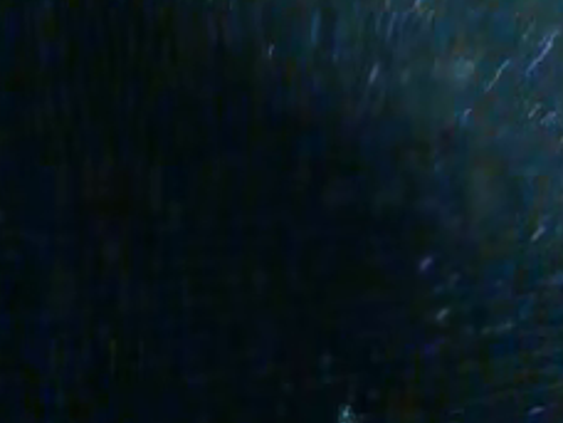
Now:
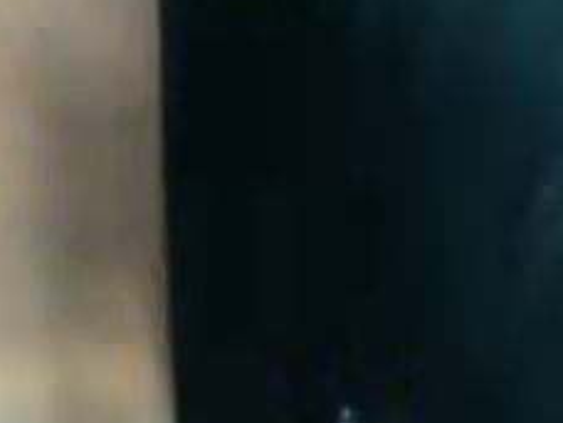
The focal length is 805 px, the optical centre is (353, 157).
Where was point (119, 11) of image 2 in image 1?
out of view
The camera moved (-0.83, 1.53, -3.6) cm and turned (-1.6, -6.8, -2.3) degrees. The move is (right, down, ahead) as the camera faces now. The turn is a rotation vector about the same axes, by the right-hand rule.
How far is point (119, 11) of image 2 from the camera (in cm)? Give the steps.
In image 1: out of view, so can't triangulate
Estimated depth ≈ 18.2 cm
